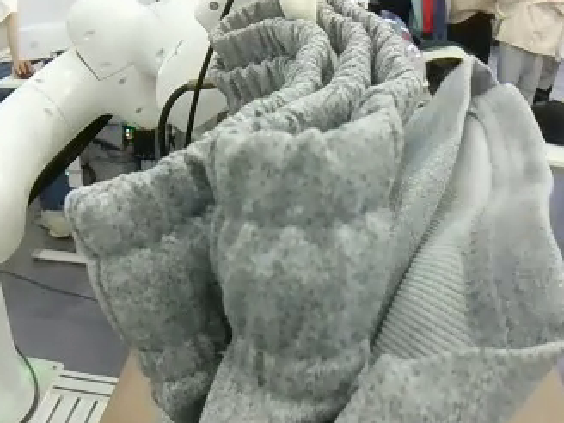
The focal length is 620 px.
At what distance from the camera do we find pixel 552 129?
176.3 centimetres

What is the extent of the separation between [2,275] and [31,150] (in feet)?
6.750

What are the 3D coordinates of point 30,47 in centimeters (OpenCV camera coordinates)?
(-93.1, -61.7, 214.5)

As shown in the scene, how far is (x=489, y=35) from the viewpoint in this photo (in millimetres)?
3835

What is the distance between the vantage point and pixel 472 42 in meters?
3.866

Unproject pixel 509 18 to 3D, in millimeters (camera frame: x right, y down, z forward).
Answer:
(1383, -1204, 3551)

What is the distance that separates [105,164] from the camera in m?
2.959

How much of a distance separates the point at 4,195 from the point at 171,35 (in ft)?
0.848

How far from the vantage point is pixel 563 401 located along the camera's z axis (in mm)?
736

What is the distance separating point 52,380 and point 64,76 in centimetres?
50.0

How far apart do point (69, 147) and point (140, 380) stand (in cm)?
30.2

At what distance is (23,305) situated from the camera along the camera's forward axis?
2296 mm

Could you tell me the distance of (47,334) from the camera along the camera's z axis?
215.3cm

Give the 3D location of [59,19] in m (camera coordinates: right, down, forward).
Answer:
(-0.828, -0.722, 2.168)

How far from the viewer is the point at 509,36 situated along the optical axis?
11.767ft

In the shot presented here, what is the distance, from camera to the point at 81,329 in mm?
2191
